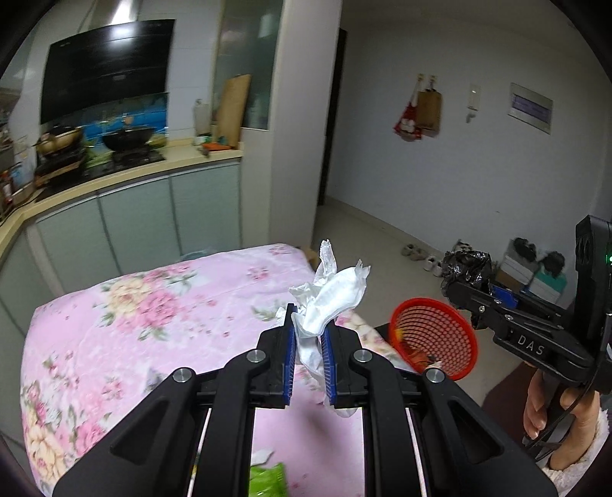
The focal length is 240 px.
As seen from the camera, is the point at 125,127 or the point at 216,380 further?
the point at 125,127

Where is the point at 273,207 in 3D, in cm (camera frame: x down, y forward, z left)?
(-22.1, 110.4, 15.1)

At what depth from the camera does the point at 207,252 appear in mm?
1286

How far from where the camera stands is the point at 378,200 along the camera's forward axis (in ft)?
7.314

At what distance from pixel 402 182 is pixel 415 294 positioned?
3.447ft

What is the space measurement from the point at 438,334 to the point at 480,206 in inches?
62.13

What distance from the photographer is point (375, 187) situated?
2.206m

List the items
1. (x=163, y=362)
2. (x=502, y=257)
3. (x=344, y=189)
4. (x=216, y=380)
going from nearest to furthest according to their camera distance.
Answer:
(x=216, y=380) → (x=163, y=362) → (x=502, y=257) → (x=344, y=189)

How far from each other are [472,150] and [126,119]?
2.301m

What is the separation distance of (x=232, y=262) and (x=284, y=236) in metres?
0.781

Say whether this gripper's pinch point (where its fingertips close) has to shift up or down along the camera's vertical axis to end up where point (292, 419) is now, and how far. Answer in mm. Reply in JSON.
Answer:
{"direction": "down", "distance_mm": 172}

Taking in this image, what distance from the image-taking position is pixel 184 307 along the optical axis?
1.184 feet

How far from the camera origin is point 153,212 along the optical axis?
0.939m

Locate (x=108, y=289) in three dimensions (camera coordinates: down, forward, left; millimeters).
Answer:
(71, 341, 387)

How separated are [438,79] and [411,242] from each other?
1528mm

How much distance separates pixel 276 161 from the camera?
3.225ft

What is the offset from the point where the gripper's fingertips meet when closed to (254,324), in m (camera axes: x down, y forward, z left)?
(0.079, 0.231, 0.081)

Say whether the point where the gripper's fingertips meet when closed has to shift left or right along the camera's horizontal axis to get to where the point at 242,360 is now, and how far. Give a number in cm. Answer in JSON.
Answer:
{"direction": "left", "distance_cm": 2.2}

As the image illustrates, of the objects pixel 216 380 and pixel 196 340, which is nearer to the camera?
pixel 216 380

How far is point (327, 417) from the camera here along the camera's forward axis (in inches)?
9.67

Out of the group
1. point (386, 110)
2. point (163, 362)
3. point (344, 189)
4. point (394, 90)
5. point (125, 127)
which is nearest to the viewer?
point (163, 362)

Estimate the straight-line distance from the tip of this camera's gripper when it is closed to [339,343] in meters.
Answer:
0.044

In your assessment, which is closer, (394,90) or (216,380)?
(216,380)

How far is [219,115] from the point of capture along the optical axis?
1.141 meters

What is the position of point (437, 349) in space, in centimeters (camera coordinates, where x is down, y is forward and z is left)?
(23.4, 47.9, -32.3)

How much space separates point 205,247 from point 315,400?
1.167m

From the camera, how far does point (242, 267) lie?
477 mm
